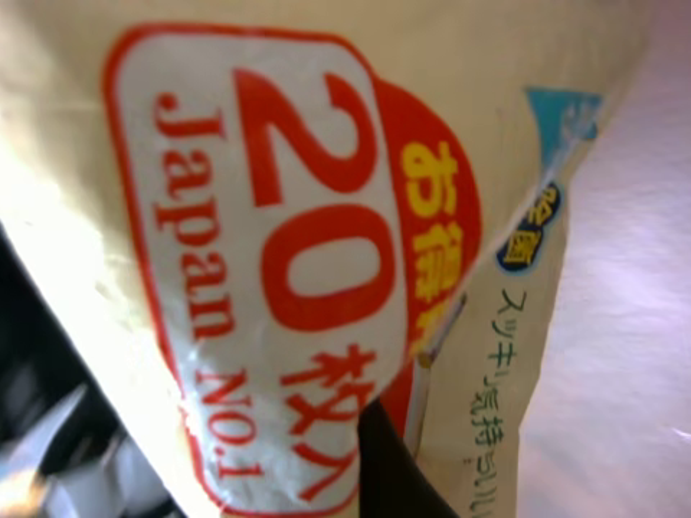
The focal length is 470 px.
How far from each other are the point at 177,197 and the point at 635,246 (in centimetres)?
15.2

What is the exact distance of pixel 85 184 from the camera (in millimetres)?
49

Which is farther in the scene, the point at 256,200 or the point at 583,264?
the point at 583,264

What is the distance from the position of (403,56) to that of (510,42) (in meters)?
0.023

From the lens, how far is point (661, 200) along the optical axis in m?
0.145

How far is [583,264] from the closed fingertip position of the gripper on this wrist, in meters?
0.124

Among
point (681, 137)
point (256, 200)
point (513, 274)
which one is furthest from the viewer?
point (681, 137)

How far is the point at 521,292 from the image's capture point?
112 mm

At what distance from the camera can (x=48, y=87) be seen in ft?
0.150

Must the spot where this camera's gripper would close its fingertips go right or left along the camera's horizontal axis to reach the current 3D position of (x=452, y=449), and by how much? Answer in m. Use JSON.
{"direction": "right", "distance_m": 0.033}

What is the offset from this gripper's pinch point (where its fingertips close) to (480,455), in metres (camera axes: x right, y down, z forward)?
(0.041, 0.013, 0.021)

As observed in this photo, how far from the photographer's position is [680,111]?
13.4cm

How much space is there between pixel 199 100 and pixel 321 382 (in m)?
0.037

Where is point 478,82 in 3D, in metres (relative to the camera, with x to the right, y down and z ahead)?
(0.020, -0.026, 0.071)

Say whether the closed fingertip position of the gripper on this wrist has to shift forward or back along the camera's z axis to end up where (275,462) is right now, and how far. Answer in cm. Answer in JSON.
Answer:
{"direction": "back", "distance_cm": 3.3}

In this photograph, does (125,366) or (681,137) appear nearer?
(125,366)

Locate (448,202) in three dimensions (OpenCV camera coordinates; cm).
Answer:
(1.4, -0.8, 6.6)

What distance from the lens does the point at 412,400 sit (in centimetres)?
10.6

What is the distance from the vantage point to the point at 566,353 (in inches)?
7.43

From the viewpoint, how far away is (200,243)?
0.053 metres

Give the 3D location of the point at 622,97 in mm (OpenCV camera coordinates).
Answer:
(81, -48, 143)

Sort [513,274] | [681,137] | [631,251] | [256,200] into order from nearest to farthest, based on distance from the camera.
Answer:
[256,200], [513,274], [681,137], [631,251]

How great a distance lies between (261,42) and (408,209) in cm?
2.7

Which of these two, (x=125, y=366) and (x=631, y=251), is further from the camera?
(x=631, y=251)

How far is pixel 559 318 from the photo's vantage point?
0.611ft
